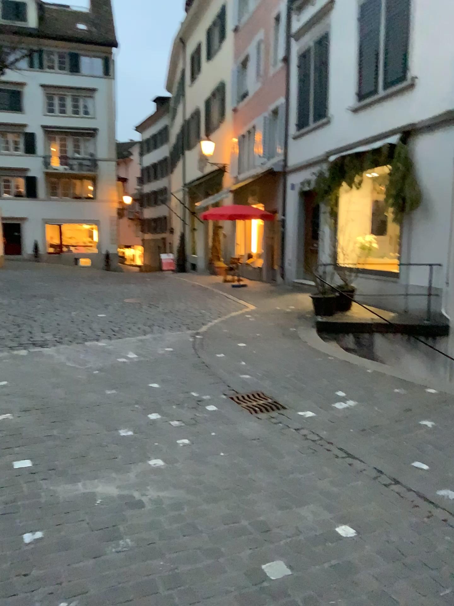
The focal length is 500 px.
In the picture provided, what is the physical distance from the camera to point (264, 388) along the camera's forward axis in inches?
185

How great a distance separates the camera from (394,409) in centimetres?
406

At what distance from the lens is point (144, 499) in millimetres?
2645

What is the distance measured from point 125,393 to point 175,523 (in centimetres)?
216

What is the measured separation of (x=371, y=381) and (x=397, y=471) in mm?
1759

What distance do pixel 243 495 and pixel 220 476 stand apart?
10.2 inches

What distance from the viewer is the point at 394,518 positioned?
2.54 meters

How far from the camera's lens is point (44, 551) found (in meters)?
2.19

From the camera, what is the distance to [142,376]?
4961mm

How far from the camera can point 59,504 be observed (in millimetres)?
2574

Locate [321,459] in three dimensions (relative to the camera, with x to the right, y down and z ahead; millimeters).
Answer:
(616, 1049, 3227)

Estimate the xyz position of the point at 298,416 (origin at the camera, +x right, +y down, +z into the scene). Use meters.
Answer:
(0.57, 0.96, 4.00)

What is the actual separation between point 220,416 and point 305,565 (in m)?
1.90

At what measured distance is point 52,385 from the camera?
14.9 ft

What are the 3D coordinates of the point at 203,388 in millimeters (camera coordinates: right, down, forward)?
(-212, 860, 4688)

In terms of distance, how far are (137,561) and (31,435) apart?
165 cm

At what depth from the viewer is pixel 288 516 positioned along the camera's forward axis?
2.53 metres
